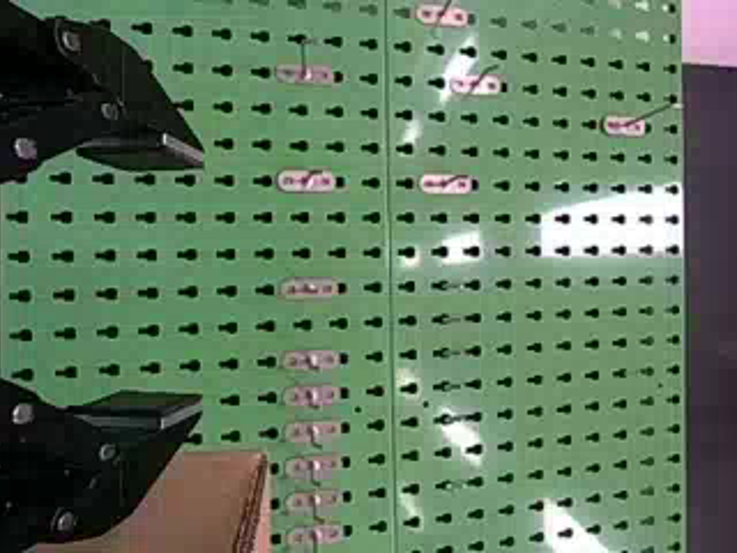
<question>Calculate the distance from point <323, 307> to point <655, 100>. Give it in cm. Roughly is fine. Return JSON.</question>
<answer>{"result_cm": 75}</answer>
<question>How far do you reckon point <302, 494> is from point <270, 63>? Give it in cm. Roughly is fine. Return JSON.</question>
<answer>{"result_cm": 72}</answer>
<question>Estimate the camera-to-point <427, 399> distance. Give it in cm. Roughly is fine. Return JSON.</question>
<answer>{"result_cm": 87}</answer>
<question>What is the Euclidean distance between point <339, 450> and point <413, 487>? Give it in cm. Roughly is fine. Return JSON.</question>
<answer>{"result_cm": 15}</answer>
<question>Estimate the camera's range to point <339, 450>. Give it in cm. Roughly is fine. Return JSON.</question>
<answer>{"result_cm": 86}</answer>
